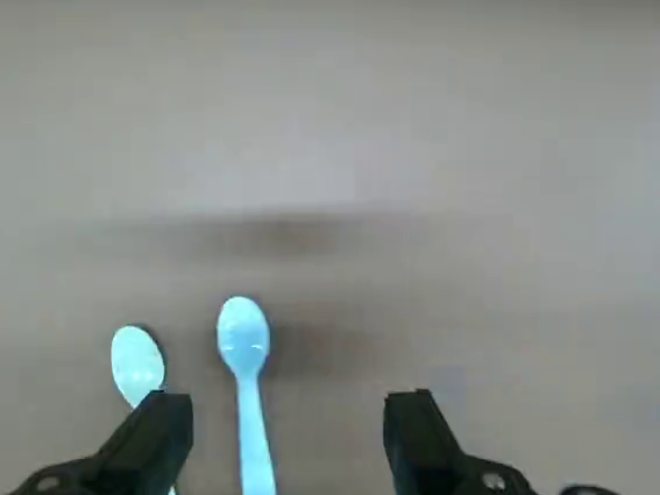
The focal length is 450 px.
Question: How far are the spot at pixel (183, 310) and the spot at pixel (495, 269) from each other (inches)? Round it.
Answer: Around 8in, point to point.

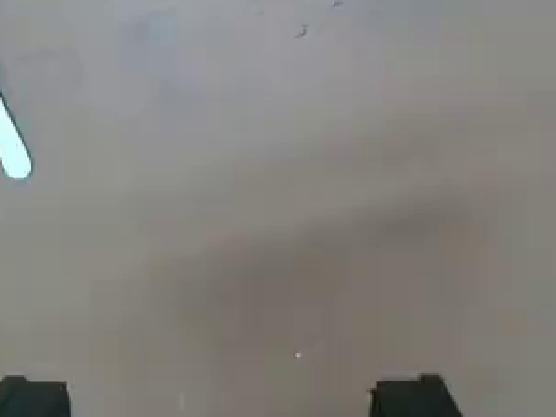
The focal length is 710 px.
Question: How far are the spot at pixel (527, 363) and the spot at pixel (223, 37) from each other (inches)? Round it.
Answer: Around 15in, point to point.

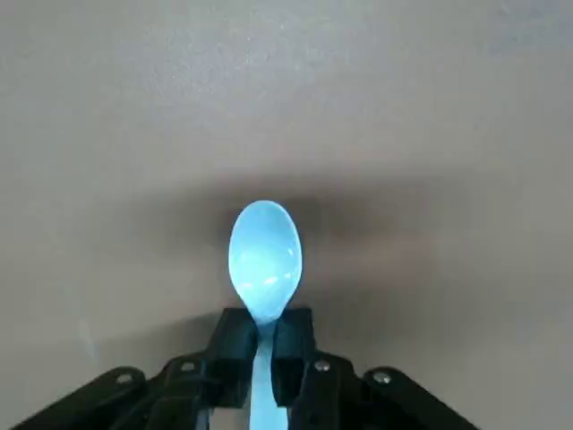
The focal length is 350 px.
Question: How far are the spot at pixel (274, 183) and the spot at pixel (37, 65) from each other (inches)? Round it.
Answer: Around 4in, point to point.

